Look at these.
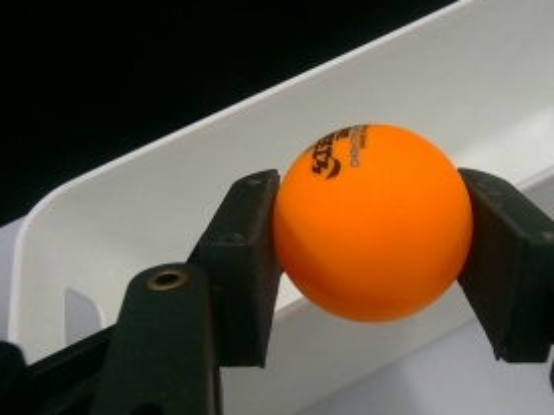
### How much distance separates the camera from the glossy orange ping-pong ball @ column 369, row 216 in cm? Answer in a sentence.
It's 8.0 centimeters away.

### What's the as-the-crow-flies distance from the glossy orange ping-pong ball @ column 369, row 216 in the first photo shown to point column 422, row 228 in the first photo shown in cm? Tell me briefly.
Approximately 1.0 centimeters.

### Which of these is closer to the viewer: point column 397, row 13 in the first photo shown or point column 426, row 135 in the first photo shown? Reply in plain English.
Should be point column 426, row 135 in the first photo shown.

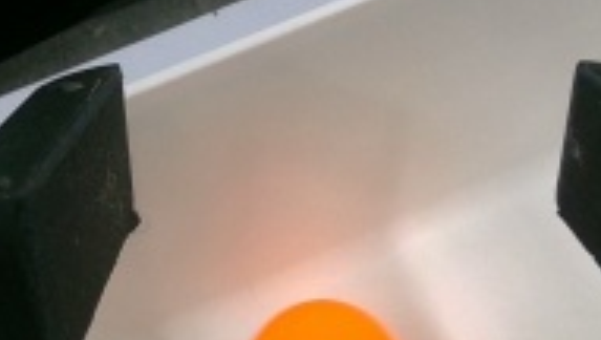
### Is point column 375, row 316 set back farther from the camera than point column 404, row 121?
yep

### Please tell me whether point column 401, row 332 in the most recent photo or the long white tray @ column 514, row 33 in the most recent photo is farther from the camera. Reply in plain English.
Looks like point column 401, row 332 in the most recent photo.

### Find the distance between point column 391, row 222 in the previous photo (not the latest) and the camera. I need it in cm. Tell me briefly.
8.0 centimeters or so.

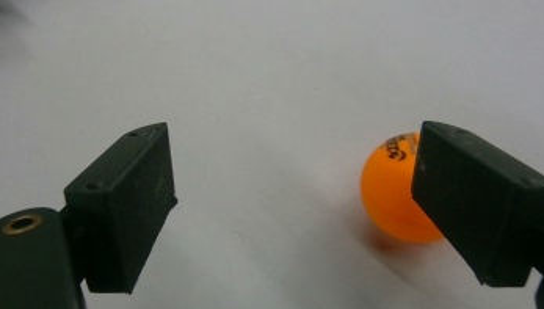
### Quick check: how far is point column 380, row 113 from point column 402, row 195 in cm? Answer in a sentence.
My estimate is 6.5 centimeters.

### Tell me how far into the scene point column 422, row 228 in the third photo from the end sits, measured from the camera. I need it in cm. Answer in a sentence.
That's 8.0 centimeters.

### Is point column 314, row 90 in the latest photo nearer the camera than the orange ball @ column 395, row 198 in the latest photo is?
nope

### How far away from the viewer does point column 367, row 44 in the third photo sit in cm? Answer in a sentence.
I'd say 19.7 centimeters.

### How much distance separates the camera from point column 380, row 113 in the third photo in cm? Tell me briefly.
Estimated at 17.0 centimeters.

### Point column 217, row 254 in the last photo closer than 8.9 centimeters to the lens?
nope

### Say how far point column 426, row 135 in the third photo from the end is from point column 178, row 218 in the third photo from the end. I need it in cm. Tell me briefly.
Close to 13.3 centimeters.

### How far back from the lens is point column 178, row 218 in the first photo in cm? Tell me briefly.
21.2 centimeters, roughly.

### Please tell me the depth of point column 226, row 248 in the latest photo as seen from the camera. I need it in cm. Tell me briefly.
14.6 centimeters or so.

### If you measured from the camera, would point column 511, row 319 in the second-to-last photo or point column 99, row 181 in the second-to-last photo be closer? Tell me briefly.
Point column 99, row 181 in the second-to-last photo, it seems.

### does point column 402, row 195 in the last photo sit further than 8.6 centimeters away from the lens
yep

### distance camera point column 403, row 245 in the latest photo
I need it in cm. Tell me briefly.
13.6 centimeters or so.

